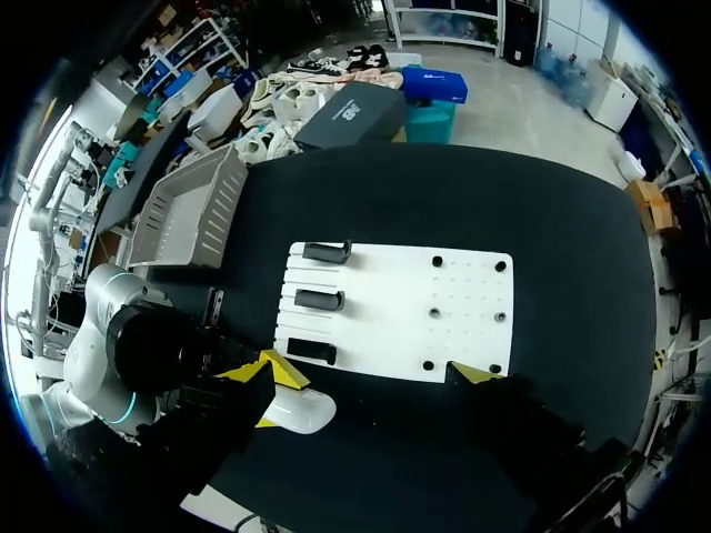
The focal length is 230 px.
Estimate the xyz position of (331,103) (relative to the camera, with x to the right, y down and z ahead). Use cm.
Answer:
(-8.9, -54.6, 57.7)

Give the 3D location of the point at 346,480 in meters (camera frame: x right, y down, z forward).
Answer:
(-0.020, 0.277, 0.233)

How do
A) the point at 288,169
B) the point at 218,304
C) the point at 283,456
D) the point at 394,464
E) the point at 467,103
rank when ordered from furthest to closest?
the point at 467,103
the point at 288,169
the point at 283,456
the point at 394,464
the point at 218,304

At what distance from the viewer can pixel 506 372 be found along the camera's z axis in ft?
0.72

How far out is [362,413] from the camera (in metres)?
0.26

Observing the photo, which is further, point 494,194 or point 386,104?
point 386,104

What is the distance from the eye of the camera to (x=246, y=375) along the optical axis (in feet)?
0.28

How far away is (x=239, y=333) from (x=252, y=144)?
0.69m

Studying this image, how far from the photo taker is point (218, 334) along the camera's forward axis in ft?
0.53

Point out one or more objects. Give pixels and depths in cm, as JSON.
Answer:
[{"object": "board", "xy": [400, 315], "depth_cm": 26.7}, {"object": "case", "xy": [300, 409], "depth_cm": 12.4}]

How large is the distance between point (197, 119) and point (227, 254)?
1447 millimetres

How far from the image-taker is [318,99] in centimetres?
61.3

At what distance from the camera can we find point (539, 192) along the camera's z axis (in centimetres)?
26.3

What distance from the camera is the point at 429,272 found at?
0.27 m

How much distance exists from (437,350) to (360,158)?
0.31 m

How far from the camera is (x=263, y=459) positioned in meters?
0.26

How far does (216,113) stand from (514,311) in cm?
176.4

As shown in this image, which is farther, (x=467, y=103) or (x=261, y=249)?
(x=467, y=103)
